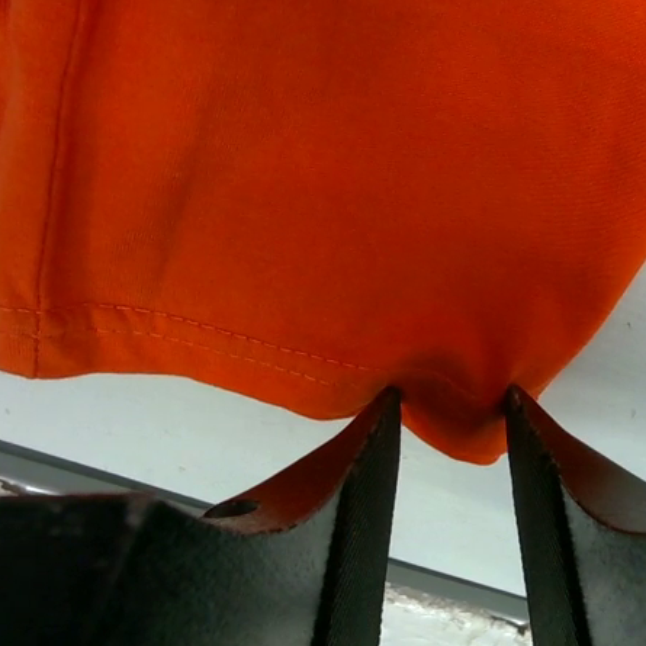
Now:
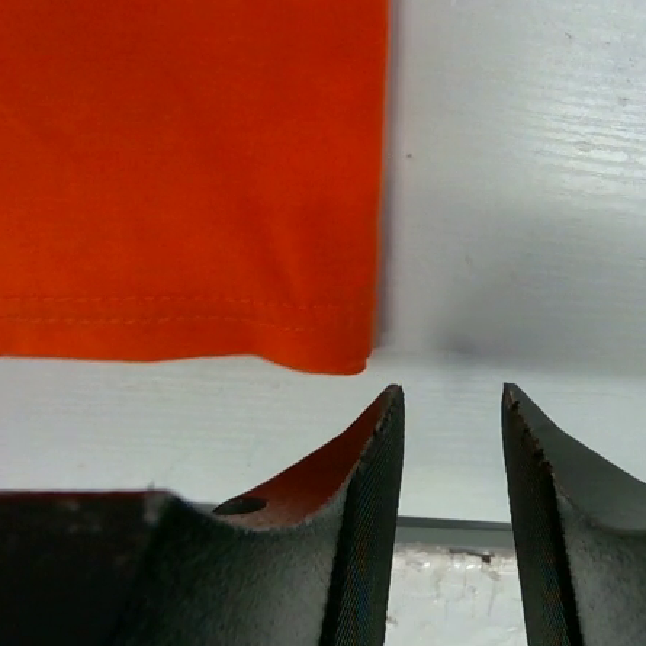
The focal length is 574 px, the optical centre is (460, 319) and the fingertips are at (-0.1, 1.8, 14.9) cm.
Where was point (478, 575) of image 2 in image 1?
[509, 642]
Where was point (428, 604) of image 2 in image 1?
out of view
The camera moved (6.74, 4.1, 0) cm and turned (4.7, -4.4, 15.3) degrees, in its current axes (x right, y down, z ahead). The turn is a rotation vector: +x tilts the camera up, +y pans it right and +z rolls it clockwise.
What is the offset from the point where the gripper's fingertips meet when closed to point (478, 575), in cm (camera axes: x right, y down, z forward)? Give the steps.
In image 1: (509, 642)
Lens distortion: small
Without the rotation = (509, 642) rotated by (-4.7, 4.4, -15.3) degrees = (653, 680)
Disparity in x = 653 − 478 = 175 px
Pixels from centre = 653 − 460 = 193 px
Depth = (focal length × move right − pixels from centre × move ahead) ÷ disparity = (574 × 6.74 − 193 × 0) ÷ 175 = (3868.76 − 0) ÷ 175 = 3868.76 ÷ 175 = 22.1 cm
Right of the camera = (x − centre x) × depth ÷ focal length = (478 − 460) × 22.1 ÷ 574 = 0.7 cm
Down from the camera = (y − centre y) × depth ÷ focal length = (575 − 319) × 22.1 ÷ 574 = 9.9 cm
From the fingertips = (right, down, depth) − fingertips = (0.7, 9.9, 22.1) − (-0.1, 1.8, 14.9) = (0.8, 8.1, 7.2) cm
Is that point where the fingertips would close? no
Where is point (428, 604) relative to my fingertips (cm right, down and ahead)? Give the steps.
In image 1: out of view, so can't triangulate
Depth by eye ≈ 22.6 cm
Right of the camera = (x − centre x) × depth ÷ focal length = (428 − 460) × 22.6 ÷ 574 = -1.3 cm
Down from the camera = (y − centre y) × depth ÷ focal length = (604 − 319) × 22.6 ÷ 574 = 11.2 cm
From the fingertips = (right, down, depth) − fingertips = (-1.3, 11.2, 22.6) − (-0.1, 1.8, 14.9) = (-1.2, 9.4, 7.7) cm
Is that point where the fingertips would close? no
